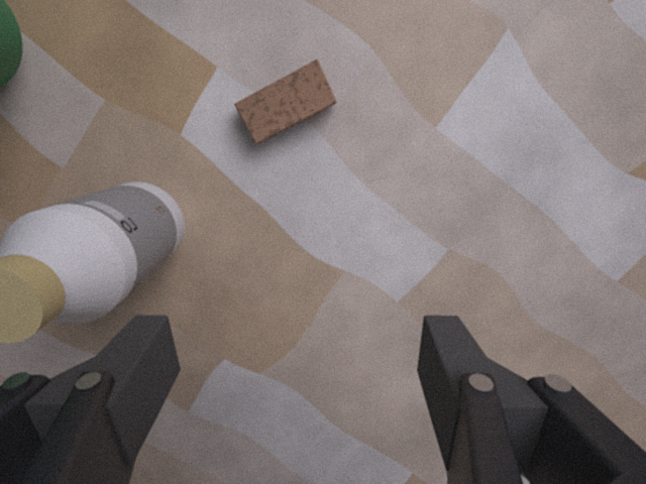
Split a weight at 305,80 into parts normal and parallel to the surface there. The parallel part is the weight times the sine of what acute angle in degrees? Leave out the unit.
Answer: 0
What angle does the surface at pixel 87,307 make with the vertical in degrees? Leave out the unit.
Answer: 31
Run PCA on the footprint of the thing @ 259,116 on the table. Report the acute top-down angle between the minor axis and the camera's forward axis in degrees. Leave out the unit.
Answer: 26
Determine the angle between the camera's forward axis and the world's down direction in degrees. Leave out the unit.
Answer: 17
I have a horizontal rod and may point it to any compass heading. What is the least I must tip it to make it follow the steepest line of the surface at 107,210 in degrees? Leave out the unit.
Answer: 90
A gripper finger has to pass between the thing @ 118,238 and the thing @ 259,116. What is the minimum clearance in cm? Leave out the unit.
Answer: 7
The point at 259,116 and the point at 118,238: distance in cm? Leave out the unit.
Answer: 10
